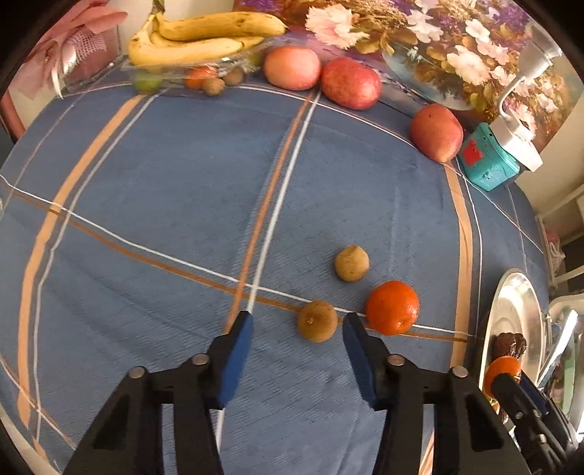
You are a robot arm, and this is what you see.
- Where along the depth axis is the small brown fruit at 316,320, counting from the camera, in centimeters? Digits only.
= 12.9
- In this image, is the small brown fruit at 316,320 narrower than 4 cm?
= yes
